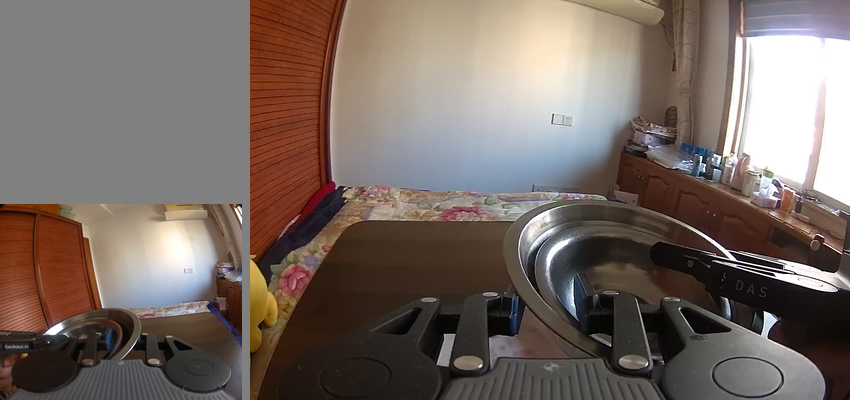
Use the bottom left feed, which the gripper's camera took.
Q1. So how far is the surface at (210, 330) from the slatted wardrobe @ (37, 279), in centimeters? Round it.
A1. 118

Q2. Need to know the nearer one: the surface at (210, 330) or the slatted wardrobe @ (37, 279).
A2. surface at (210, 330)

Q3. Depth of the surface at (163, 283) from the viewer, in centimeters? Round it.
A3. 198

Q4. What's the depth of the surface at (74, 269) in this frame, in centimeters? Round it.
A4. 122

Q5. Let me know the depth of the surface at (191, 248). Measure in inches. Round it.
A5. 62

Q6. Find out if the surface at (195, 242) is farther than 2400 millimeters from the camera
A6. No.

